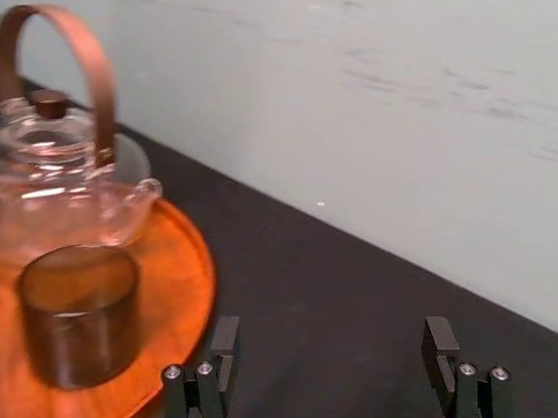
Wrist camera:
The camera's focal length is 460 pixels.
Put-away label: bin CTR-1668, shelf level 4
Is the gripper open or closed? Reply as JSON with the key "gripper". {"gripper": "open"}
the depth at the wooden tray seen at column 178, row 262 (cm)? 39.6
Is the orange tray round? Yes, the orange tray is round.
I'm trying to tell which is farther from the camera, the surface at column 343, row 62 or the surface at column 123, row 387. surface at column 343, row 62
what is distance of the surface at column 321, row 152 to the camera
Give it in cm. 47.2
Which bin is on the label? CTR-1668
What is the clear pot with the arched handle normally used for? Brewing and pouring tea
